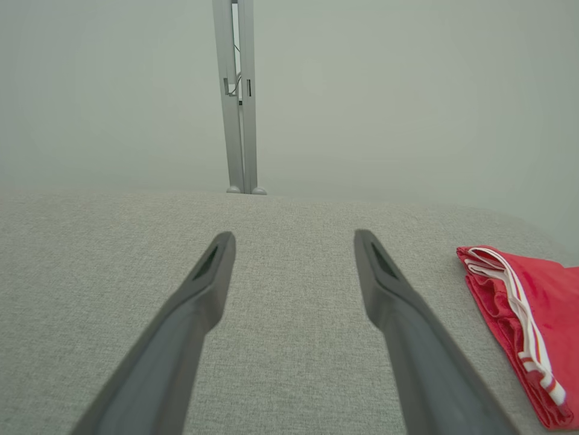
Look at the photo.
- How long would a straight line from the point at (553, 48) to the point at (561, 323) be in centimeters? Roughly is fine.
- About 61 centimeters.
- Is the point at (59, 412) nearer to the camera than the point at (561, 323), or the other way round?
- The point at (59, 412).
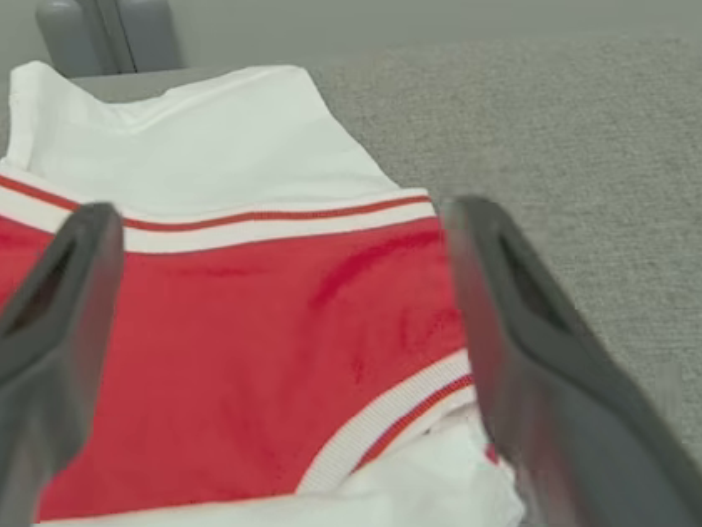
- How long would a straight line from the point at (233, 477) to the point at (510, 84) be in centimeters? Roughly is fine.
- About 20 centimeters.
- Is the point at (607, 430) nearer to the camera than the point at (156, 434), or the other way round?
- The point at (607, 430).
